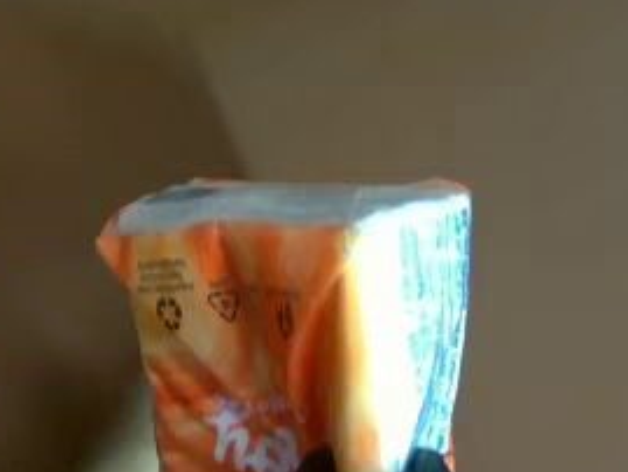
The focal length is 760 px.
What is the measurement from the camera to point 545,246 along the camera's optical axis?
460 millimetres

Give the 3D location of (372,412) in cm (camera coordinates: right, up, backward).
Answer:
(0.7, -2.0, -8.6)

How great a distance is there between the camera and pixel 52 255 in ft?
0.993

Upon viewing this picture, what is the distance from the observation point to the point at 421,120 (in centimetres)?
47.7

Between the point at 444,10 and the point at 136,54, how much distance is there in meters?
0.186

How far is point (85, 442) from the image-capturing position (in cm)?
27.7

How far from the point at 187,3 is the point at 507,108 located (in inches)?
8.03

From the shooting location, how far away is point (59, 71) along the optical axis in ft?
1.180

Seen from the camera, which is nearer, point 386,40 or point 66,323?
point 66,323

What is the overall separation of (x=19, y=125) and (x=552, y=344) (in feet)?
1.060

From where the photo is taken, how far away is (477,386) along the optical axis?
475mm

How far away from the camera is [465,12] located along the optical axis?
46.6 centimetres

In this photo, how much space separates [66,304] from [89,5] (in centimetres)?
18.1

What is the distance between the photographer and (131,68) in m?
0.429

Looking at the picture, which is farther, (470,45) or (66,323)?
(470,45)

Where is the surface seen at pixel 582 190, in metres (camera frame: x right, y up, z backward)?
(0.165, 0.028, -0.452)

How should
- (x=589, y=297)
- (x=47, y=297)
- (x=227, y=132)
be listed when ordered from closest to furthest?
(x=47, y=297) → (x=589, y=297) → (x=227, y=132)

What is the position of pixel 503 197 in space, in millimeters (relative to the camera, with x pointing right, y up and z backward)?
(119, 24, -466)

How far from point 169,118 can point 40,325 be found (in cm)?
19.6

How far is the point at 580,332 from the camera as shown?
17.91 inches

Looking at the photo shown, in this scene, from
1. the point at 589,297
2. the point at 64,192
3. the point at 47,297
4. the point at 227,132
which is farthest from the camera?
the point at 227,132

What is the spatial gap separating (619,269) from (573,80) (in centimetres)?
11.9

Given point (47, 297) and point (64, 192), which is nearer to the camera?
point (47, 297)
